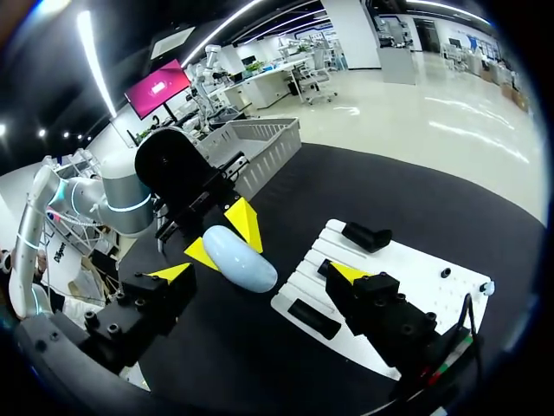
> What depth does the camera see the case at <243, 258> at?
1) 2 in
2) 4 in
2
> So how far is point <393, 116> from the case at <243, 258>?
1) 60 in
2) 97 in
2
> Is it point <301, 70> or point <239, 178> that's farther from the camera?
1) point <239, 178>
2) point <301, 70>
2
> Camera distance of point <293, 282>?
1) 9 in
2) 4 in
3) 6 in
1
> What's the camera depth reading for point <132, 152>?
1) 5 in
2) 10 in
2
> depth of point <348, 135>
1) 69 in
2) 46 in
1
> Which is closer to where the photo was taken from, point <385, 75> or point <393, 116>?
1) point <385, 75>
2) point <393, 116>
2
